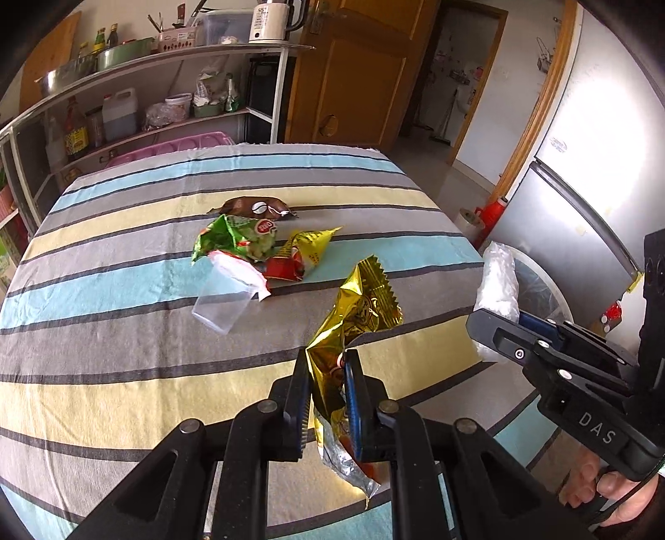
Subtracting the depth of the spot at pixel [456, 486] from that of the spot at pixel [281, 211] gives 18 centimetres.
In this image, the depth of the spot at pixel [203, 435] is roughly 6 centimetres.
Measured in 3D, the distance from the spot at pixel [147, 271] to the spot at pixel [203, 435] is 17 centimetres.
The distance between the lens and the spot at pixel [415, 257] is 24 centimetres.
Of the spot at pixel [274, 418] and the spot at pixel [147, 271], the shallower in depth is the spot at pixel [274, 418].
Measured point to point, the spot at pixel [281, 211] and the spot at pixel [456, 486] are 23 centimetres apart.
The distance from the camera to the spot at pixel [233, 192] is 26 centimetres.
